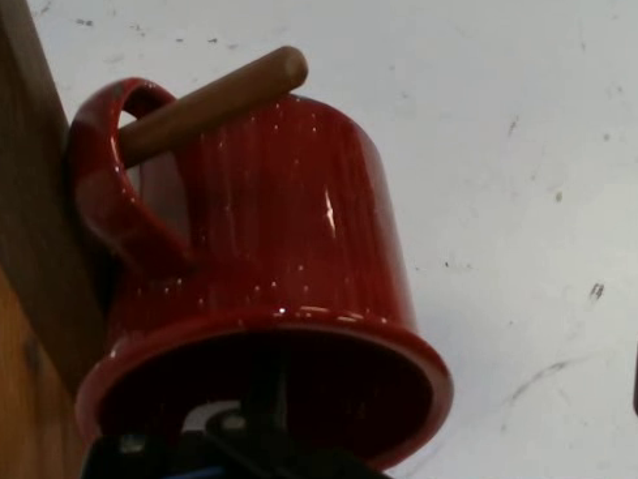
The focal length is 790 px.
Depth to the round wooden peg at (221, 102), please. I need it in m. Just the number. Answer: 0.167
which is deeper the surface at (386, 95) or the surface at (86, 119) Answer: surface at (386, 95)
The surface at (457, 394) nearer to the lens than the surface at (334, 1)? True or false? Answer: True.
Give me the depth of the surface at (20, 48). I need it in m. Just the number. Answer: 0.144
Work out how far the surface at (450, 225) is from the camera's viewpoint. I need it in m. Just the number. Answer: 0.351
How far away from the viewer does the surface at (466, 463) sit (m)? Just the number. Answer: 0.292
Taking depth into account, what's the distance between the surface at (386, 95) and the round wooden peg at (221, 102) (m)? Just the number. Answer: 0.236
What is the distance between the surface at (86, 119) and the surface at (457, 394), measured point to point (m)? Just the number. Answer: 0.188
